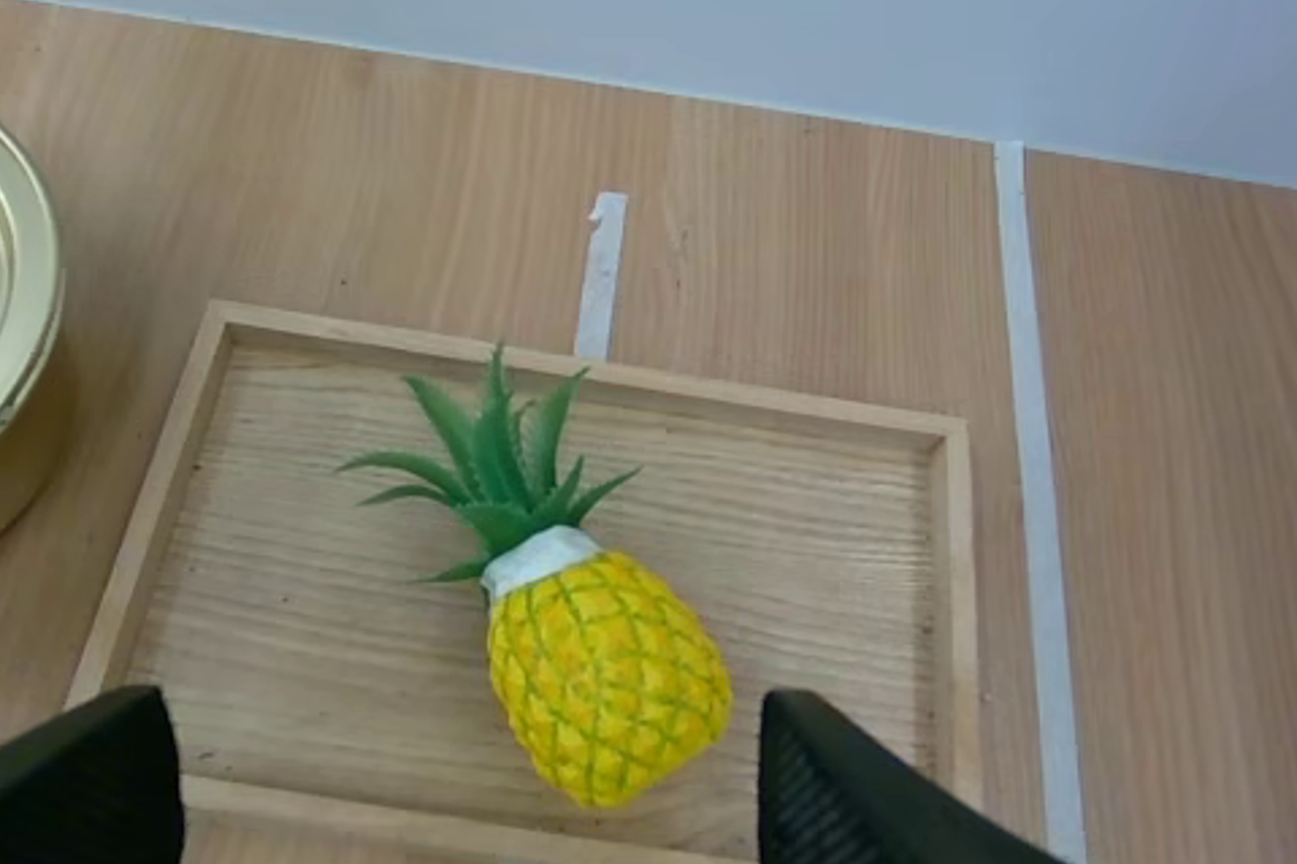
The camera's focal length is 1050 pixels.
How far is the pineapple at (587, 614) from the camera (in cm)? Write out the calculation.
Real size ≈ 12.0 cm
Edges: (443, 391), (683, 761)
Apparent size = √((683 − 443)² + (761 − 391)²) = 441 px
Distance from the camera = focal length × real size / apparent size = 1050 × 12.0 / 441 = 28.6 cm
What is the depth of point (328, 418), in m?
0.35
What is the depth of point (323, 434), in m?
0.35
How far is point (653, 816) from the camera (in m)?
0.31
